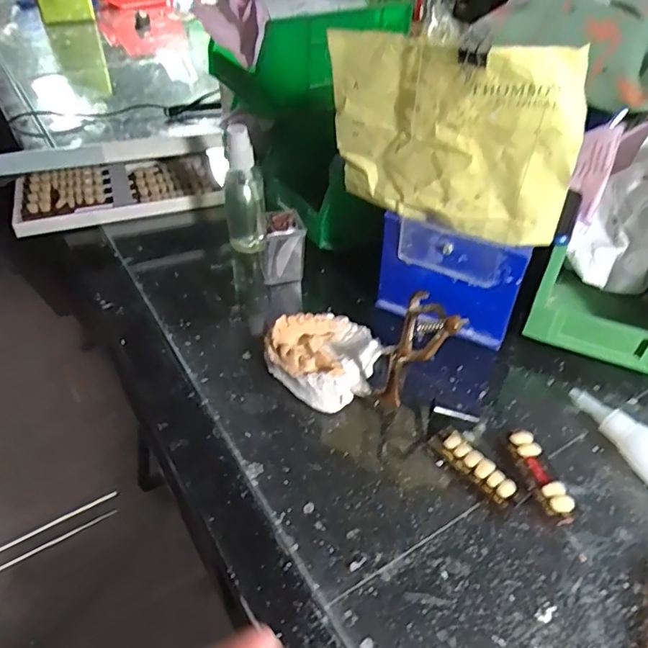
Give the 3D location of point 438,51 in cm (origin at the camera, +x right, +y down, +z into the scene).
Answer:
(6.0, -14.3, 27.9)

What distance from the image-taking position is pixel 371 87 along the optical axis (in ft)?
1.040

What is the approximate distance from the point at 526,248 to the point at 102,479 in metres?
1.697

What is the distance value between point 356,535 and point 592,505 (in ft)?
0.452

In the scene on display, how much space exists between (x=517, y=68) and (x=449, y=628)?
11.07 inches

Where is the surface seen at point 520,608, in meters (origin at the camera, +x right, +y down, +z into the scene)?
(0.098, 0.142, 0.264)

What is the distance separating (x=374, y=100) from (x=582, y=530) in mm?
275

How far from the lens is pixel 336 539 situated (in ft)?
0.953

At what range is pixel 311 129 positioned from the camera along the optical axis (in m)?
0.524

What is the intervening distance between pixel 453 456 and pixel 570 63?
225 mm

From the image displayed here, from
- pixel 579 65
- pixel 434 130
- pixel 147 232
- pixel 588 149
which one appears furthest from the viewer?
pixel 147 232

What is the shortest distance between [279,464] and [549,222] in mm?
224

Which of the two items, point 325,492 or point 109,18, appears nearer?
point 325,492

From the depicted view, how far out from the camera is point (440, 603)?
0.267 m

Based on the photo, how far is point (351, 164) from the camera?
1.207 ft

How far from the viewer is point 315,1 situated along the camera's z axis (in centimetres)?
45.6

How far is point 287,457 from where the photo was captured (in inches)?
12.88

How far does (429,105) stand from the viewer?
0.303 meters

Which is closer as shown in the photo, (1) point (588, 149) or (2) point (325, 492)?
(2) point (325, 492)

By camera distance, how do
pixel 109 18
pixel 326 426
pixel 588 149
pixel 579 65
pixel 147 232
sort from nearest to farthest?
pixel 579 65
pixel 326 426
pixel 588 149
pixel 147 232
pixel 109 18

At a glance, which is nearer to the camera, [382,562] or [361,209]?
[382,562]

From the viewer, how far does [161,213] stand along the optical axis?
537mm

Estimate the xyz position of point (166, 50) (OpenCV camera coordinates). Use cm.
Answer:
(-33.1, -57.4, 111.6)
